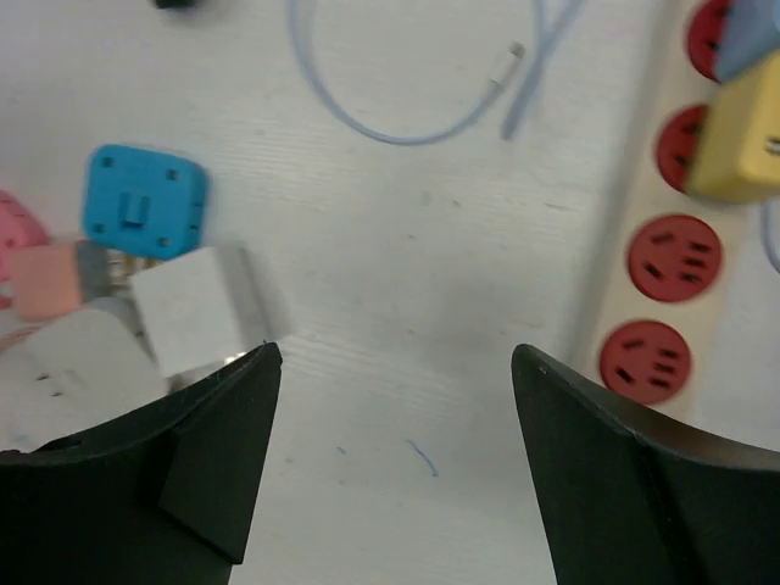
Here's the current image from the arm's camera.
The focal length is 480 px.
**Question:** Along the horizontal axis, does the gripper sit right of the yellow plug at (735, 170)? Return a boolean.
**Answer:** False

**Question:** Right or left — which way should the gripper go to back away from the power strip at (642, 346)?
**Answer:** Left

**Question:** Which direction on screen, down or up, brings the yellow plug to the power strip?
**Answer:** Down

